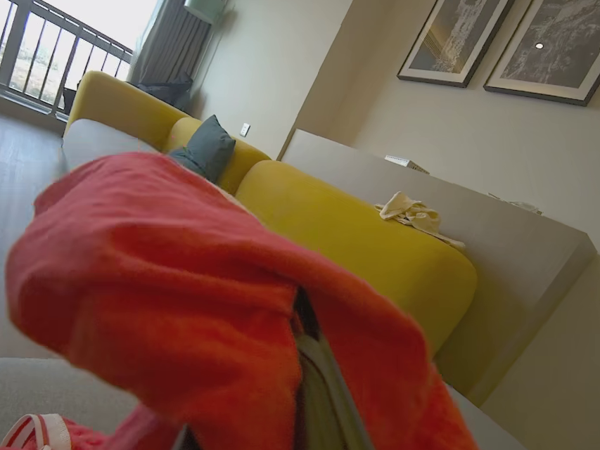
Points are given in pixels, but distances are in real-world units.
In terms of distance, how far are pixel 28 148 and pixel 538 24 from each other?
9.188 ft

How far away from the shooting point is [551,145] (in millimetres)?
1395

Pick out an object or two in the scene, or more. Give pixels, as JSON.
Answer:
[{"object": "clothing", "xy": [189, 311]}]

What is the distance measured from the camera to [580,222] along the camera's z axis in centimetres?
126.1

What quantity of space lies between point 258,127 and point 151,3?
1.895m

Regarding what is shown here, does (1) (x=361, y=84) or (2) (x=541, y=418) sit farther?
(1) (x=361, y=84)

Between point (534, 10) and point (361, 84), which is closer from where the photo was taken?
point (534, 10)

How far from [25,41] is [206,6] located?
1484 millimetres

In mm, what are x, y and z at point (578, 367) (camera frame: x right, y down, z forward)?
(871, 447, 1129)

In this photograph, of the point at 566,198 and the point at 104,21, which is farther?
the point at 104,21

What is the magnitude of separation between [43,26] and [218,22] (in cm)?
142.8

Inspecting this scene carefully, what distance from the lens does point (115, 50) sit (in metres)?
3.004

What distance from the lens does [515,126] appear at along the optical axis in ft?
4.947

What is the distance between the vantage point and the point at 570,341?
1166mm

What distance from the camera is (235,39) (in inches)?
110.58

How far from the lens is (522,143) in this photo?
147.0cm

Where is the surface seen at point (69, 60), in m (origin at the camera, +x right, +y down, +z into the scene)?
(-1.962, -1.414, 2.829)

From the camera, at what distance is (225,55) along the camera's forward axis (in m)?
2.841
